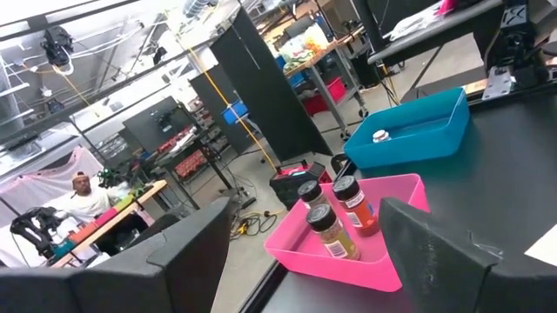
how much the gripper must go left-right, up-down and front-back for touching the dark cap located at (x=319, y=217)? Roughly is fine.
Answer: Right 5 cm / down 18 cm / forward 28 cm.
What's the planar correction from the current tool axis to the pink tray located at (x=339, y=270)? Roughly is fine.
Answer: Right 8 cm / down 24 cm.
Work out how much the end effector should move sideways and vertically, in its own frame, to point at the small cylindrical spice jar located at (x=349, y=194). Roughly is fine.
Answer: Right 10 cm / down 16 cm.
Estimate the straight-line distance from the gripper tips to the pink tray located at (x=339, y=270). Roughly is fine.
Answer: Around 35 cm.
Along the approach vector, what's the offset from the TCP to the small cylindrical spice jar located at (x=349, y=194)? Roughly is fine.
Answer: Around 32 cm.
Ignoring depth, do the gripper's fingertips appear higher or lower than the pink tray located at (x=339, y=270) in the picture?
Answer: Higher.
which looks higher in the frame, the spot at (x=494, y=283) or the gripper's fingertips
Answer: The gripper's fingertips.
